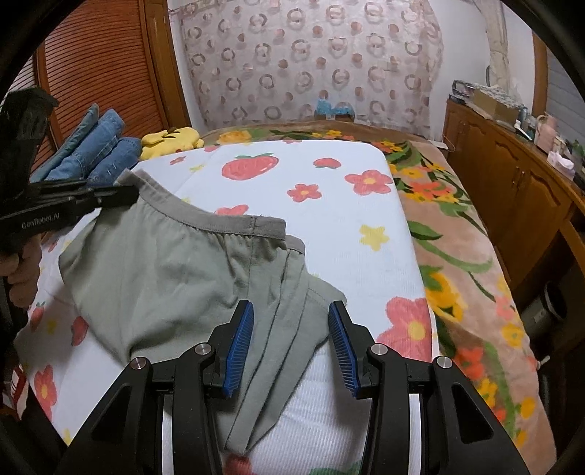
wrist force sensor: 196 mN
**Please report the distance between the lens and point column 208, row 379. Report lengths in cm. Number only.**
6.6

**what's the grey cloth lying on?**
it's on a table with a floral cover.

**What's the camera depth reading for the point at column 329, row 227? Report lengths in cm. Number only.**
19.3

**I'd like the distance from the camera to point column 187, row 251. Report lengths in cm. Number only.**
15.4

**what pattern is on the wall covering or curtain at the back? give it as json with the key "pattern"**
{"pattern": "rings"}

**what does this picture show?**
a robot gripper is over a crumpled grey cloth on a table, with folded blue fabric and a yellow item further back.

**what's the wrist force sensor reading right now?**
196 mN

